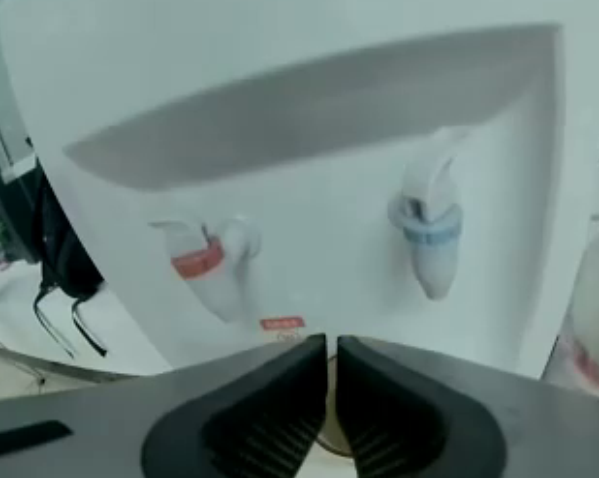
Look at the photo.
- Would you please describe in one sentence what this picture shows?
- A gripper with dark fingers is in front of a white water dispenser that has one tap with a red band and another with a blue band, with a black bag with straps on a white surface off to the left.
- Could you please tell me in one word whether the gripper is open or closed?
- Closed
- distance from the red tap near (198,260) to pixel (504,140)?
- Approximately 15.5 cm.
